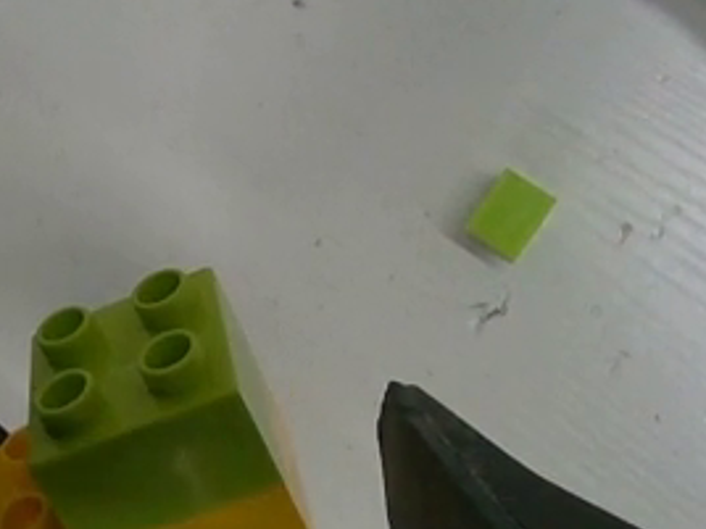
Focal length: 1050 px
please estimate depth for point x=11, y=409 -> 25.9 centimeters
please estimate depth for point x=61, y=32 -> 26.2 centimeters
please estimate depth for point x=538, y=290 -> 24.3 centimeters
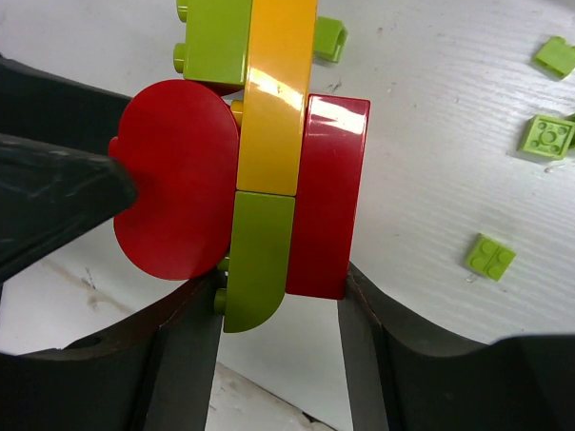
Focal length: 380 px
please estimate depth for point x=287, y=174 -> 11.5 centimeters
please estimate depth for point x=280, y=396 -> 22.8 centimeters
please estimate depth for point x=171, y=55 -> 23.1 centimeters
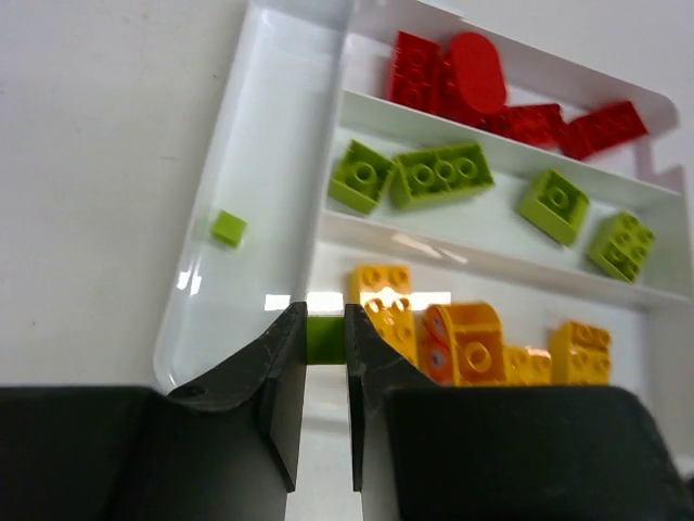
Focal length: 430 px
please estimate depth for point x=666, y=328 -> 29.5 centimeters
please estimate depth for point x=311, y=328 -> 13.9 centimeters
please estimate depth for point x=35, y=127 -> 23.5 centimeters
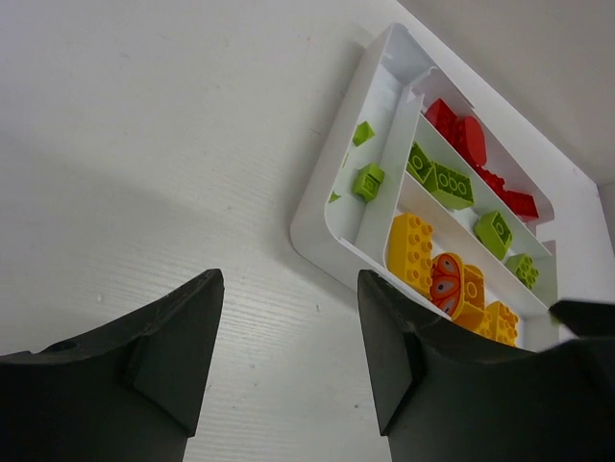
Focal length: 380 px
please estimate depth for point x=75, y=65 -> 21.6 centimeters
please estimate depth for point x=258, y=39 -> 31.0 centimeters
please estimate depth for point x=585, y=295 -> 56.8 centimeters
